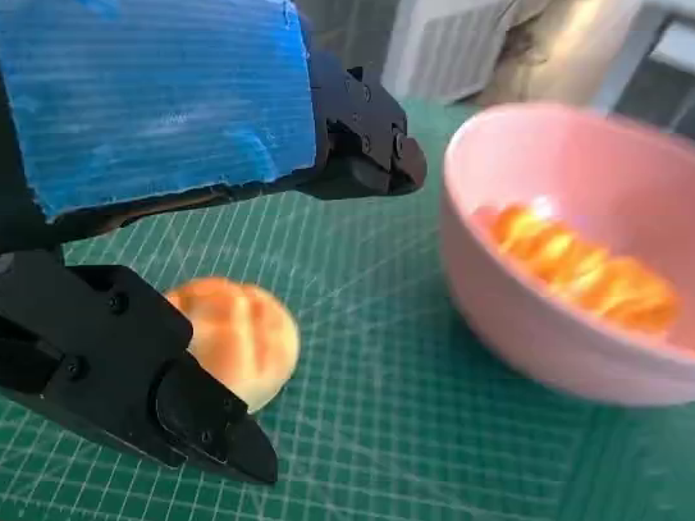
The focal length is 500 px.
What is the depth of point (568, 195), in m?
0.347
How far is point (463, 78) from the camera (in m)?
1.479
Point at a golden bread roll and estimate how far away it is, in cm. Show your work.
Position in the image: (246, 333)
Opposite edges: (190, 283), (287, 380)
Span in the image = √((287 - 190)² + (380 - 283)²) = 137 px
Real span ≈ 6.7 cm
Depth = focal length × real span / span in the image = 500 × 6.7 / 137 = 24.5 cm
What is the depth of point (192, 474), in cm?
22.1
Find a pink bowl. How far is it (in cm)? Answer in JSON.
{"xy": [641, 191], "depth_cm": 33.0}
